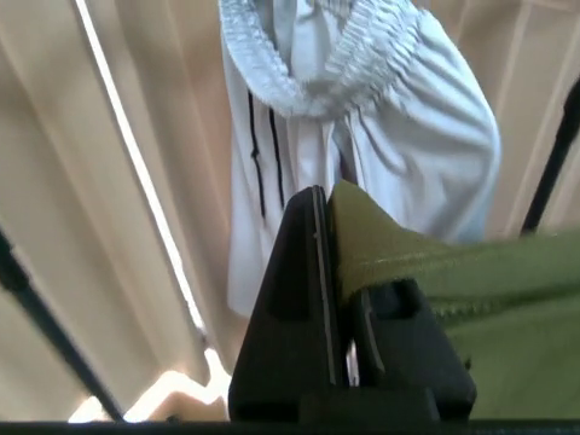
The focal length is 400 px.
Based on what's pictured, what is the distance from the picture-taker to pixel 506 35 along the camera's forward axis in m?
0.68

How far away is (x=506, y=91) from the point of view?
0.76 m

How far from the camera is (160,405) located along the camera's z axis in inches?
39.26

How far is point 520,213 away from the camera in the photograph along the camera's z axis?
106.2 cm

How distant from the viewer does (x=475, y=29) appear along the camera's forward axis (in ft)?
2.12

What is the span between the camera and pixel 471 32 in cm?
64.6

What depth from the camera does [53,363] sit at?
2.434 feet

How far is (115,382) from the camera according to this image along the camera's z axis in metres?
0.88
